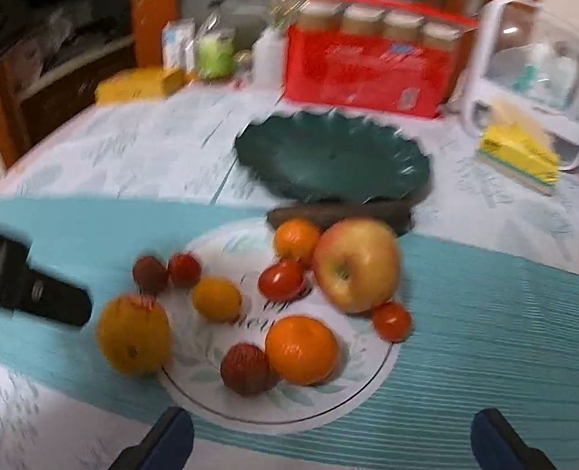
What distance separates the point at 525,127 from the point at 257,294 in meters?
0.481

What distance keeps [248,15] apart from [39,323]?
25.49 inches

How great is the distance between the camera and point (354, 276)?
0.222 meters

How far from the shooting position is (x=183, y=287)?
0.907 feet

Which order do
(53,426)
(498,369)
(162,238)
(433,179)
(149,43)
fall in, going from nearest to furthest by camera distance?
(53,426) → (498,369) → (162,238) → (433,179) → (149,43)

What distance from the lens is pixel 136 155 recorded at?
461 millimetres

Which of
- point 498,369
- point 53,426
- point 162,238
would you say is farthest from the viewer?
point 162,238

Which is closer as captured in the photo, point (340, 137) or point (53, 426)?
point (53, 426)

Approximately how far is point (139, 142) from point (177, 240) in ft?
0.872

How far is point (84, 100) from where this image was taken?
142.0cm

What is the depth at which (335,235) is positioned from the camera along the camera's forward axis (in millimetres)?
238

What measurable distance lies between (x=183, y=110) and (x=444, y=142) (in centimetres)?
44.9

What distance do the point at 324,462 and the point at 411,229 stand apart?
24.1 centimetres

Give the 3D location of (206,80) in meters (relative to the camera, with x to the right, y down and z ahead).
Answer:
(-0.185, -0.344, 0.699)

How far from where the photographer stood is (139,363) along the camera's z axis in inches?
7.71

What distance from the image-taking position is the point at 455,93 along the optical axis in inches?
26.63

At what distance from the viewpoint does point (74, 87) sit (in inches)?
52.27

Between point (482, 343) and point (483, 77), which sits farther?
point (483, 77)

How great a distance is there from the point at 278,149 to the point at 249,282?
225mm

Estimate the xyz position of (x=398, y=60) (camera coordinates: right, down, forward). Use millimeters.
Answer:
(167, -302, 512)

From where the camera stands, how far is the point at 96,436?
0.179 m

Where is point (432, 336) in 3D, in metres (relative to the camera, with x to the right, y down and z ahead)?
(0.110, 0.075, 0.242)

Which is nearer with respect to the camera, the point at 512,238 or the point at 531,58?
the point at 512,238
